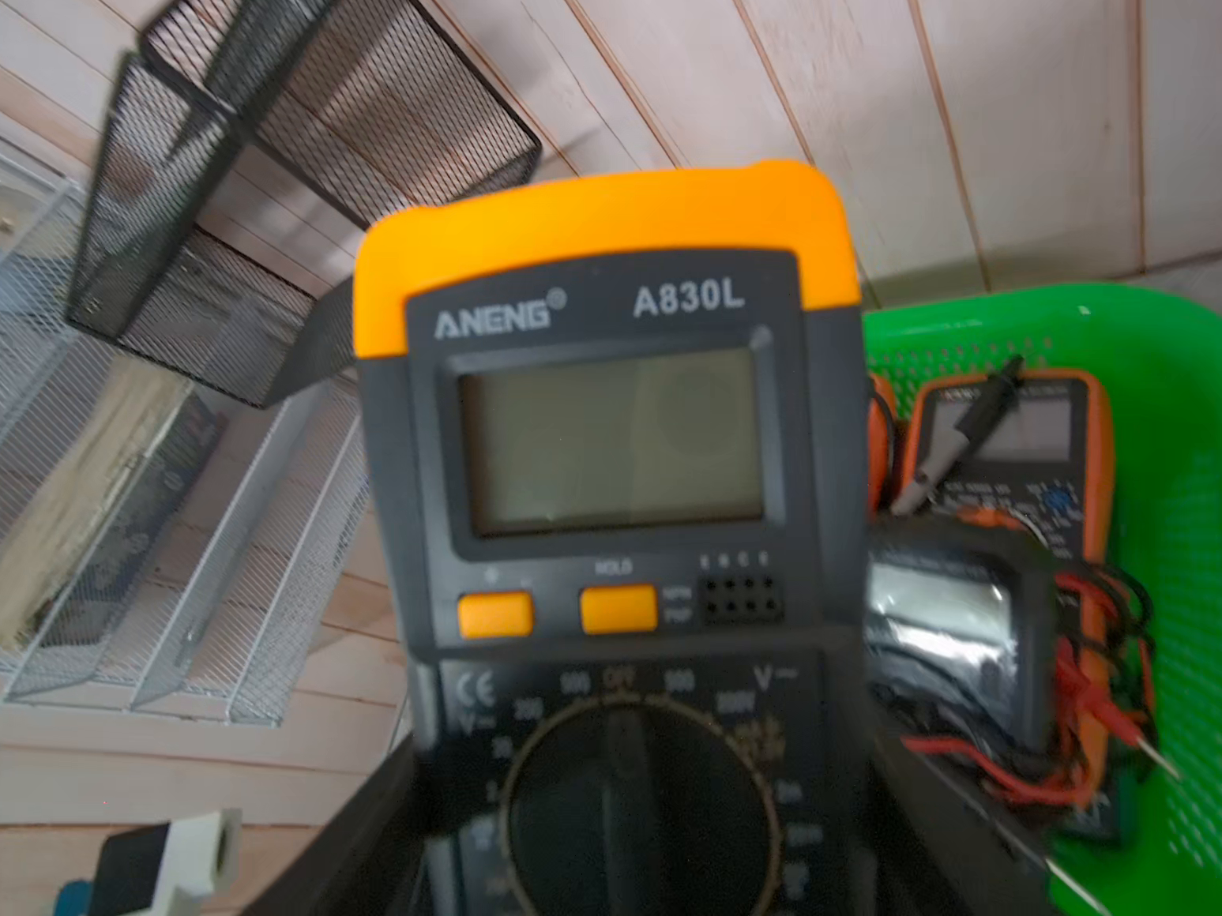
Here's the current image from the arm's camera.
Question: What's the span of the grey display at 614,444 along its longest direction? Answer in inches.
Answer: 1.5

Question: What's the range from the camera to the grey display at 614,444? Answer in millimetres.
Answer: 69

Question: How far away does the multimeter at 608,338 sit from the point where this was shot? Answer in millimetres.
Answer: 68

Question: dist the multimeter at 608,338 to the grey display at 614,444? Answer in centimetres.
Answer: 1.3

